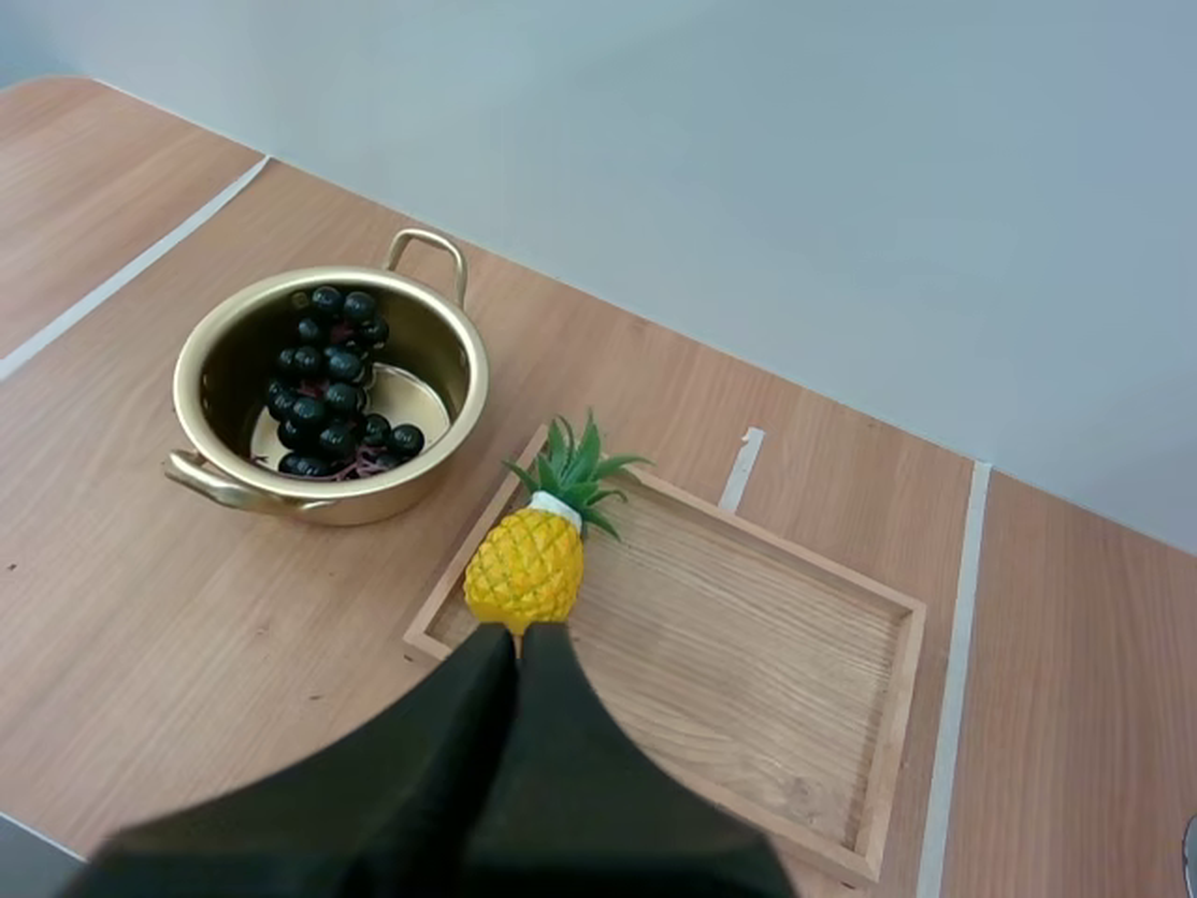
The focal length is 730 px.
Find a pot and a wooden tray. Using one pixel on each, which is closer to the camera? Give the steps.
Pot: at (431, 365), depth ~ 46.7 cm
Wooden tray: at (754, 663), depth ~ 40.8 cm
Compare the depths: 40.8 < 46.7
Answer: wooden tray
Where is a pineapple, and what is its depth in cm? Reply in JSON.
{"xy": [526, 569], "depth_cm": 35.6}
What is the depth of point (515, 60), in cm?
43.8
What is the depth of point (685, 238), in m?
0.487
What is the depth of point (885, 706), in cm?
40.4
